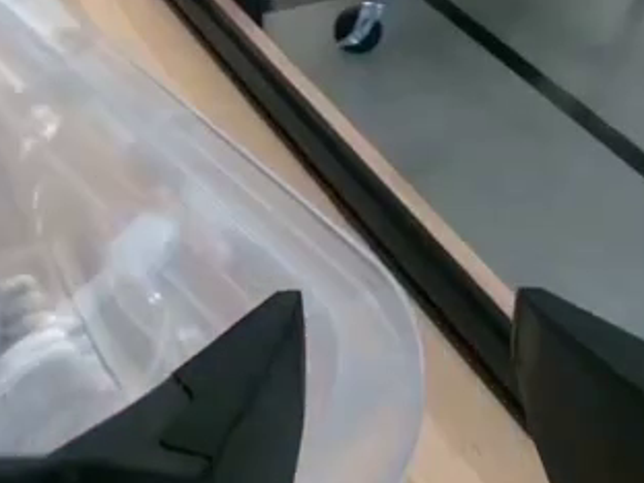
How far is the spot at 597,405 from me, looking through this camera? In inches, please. 3.0 inches.
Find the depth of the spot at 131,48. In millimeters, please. 431 millimeters.
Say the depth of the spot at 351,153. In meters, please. 0.362 meters.
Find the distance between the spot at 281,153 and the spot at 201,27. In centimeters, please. 12.5 centimeters.
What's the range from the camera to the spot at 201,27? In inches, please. 17.3 inches.
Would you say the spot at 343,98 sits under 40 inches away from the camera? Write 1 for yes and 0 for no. 0
